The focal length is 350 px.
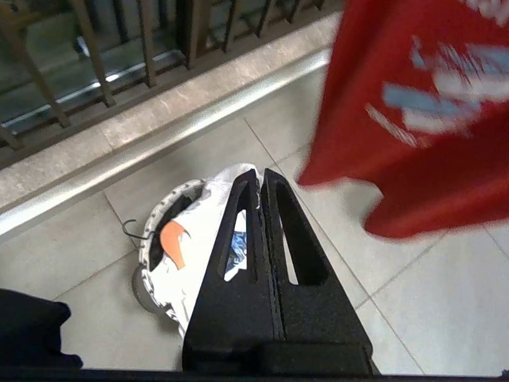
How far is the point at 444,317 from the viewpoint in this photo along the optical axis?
1257mm

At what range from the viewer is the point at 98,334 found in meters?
0.962

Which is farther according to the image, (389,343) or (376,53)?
(389,343)

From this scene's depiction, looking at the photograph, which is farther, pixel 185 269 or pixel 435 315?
pixel 435 315

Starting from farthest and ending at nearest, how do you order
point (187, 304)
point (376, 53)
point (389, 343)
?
point (389, 343) → point (187, 304) → point (376, 53)

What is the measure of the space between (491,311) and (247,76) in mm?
1198

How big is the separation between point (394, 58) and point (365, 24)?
46mm

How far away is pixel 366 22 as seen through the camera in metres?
0.360

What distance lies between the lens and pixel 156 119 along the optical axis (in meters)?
0.981

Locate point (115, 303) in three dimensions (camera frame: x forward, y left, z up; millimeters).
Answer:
(998, 415, -333)

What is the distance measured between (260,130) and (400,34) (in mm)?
1004

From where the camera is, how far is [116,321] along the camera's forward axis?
98.3 centimetres

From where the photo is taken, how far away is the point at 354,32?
14.79 inches

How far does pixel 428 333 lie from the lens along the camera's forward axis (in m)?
1.229

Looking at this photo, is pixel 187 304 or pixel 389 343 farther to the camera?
pixel 389 343

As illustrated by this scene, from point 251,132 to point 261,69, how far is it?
0.275 metres

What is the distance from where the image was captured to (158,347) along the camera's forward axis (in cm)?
98.6

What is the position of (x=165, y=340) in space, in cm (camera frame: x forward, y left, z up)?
(99.4, 26.3, -43.8)

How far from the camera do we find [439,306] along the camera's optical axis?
1.267 metres

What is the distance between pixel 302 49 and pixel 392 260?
80.5cm

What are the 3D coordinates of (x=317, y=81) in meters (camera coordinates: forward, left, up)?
(1.450, -0.255, 0.452)

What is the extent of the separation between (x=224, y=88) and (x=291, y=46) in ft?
0.905

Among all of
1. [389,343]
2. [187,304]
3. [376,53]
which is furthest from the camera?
[389,343]
